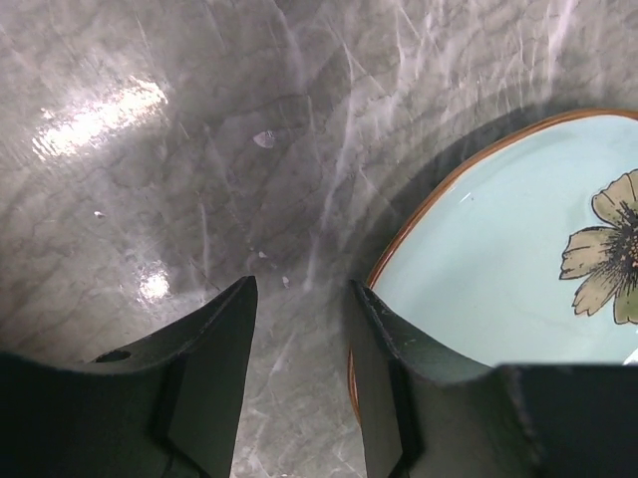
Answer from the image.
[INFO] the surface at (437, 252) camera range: 0.17 m
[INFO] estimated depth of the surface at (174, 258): 0.15 m
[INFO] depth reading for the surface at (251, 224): 0.15 m
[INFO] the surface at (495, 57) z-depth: 0.15 m
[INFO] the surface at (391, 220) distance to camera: 0.17 m
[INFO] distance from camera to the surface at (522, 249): 0.19 m
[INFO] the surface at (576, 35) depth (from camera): 0.16 m
